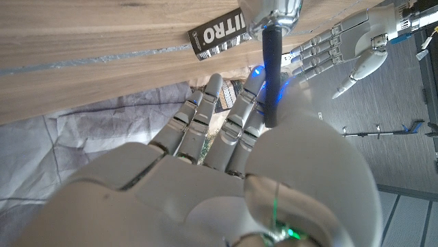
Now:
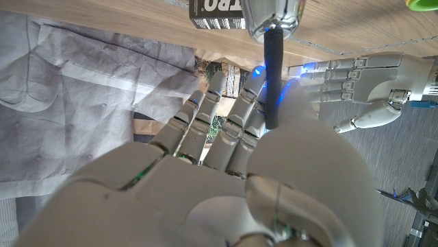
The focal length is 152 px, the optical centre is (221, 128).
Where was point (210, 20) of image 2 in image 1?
[212, 49]
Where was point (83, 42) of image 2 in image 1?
[95, 117]
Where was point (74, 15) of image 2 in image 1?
[86, 96]
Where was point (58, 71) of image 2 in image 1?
[81, 151]
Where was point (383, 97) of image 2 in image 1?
[367, 47]
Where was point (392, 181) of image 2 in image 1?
[397, 118]
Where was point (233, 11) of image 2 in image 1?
[229, 34]
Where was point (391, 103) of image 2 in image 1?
[376, 49]
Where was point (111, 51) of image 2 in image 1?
[120, 113]
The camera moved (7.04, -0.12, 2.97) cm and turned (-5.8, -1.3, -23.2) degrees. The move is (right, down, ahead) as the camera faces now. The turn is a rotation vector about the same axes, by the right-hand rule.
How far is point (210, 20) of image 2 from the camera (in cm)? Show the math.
In image 1: (212, 49)
Lens distortion: small, but non-square pixels can throw off triangulation
Depth ≈ 24.9 cm
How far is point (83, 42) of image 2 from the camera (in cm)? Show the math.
In image 1: (95, 117)
Lens distortion: small, but non-square pixels can throw off triangulation
Depth ≈ 43.7 cm
